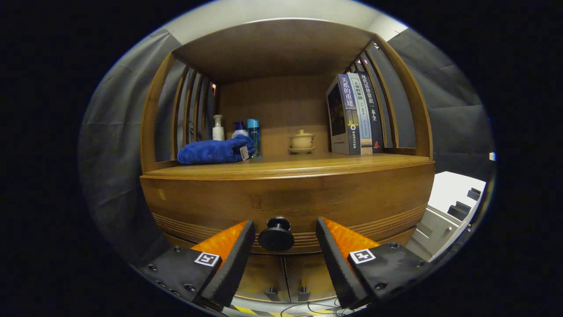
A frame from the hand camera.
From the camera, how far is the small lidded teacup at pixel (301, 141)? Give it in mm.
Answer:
471 mm
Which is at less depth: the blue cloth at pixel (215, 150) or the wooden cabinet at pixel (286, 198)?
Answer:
The wooden cabinet
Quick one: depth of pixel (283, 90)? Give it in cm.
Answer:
53.0 cm
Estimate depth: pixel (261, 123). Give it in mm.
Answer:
557 mm
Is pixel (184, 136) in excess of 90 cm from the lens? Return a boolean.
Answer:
False
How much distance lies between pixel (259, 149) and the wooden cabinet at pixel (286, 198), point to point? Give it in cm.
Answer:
38.0 cm
